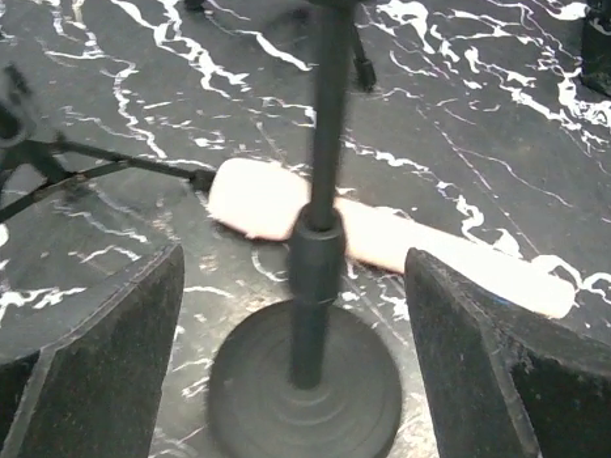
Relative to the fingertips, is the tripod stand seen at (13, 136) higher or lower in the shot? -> higher
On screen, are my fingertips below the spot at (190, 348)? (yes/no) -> no
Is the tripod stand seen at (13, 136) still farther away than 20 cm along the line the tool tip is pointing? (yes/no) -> no
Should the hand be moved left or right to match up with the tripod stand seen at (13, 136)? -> left
